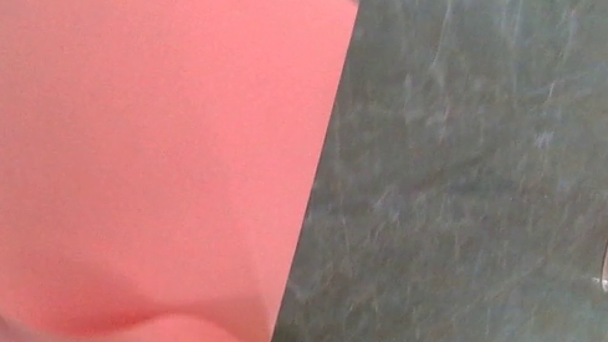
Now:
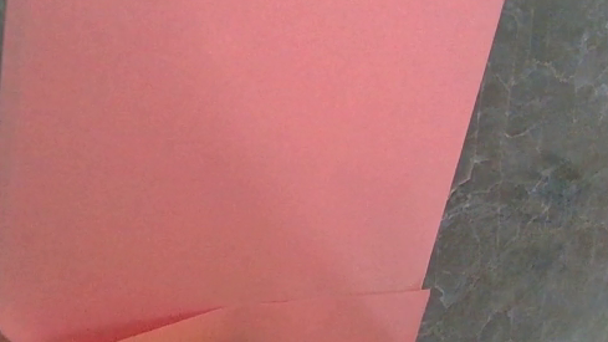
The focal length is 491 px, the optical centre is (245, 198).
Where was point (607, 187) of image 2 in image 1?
[460, 192]
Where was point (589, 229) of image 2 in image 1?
[449, 228]
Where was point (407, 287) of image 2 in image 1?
[260, 288]
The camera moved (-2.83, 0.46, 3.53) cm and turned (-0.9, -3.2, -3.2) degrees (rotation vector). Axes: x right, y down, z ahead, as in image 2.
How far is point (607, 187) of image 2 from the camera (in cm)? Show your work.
Match in image 1: (460, 192)
Lens distortion: small
Without the rotation = (460, 192) rotated by (0.9, 3.2, 3.2) degrees = (494, 197)
Disparity in x = 494 - 607 = -113 px
Pixels from centre = 494 - 245 = 249 px
Depth = (focal length · move right - pixels from centre · move ahead) / disparity = (491 · (-2.83) - 249 · 3.53) / (-113) = (-1389.53 - 878.97) / (-113) = -2268.5 / (-113) = 20.1 cm
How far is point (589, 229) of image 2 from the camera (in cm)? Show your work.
Match in image 1: (449, 228)
Lens distortion: small
Without the rotation = (449, 228) rotated by (0.9, 3.2, 3.2) degrees = (480, 233)
Disparity in x = 480 - 589 = -109 px
Pixels from centre = 480 - 245 = 235 px
Depth = (focal length · move right - pixels from centre · move ahead) / disparity = (491 · (-2.83) - 235 · 3.53) / (-109) = (-1389.53 - 829.55) / (-109) = -2219.08 / (-109) = 20.4 cm
